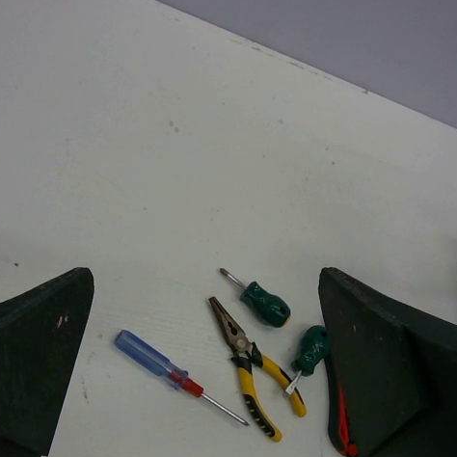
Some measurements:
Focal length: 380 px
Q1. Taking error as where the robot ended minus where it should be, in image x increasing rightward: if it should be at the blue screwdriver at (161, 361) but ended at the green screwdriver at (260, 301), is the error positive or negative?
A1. positive

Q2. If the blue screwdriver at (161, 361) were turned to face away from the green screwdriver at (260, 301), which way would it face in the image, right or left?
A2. left

